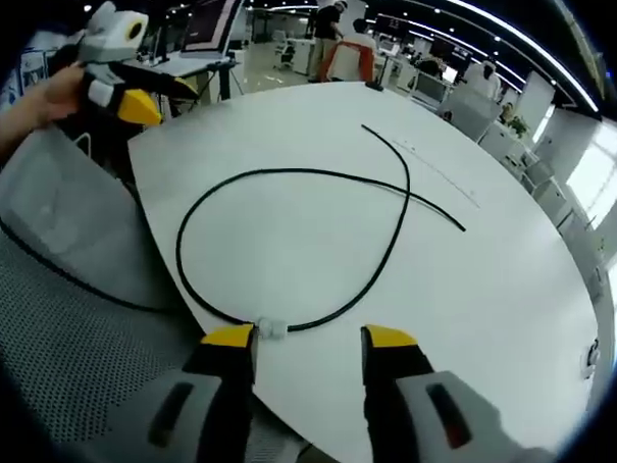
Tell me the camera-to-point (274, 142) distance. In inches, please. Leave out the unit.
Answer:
16.3
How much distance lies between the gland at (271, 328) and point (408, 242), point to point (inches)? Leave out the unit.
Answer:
8.8
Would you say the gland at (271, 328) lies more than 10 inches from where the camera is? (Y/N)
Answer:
N
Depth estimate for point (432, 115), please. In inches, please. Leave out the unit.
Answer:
30.2
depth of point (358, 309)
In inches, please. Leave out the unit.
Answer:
8.9
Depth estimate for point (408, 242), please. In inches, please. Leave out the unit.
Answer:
11.6
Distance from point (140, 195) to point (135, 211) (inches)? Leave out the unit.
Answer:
1.8
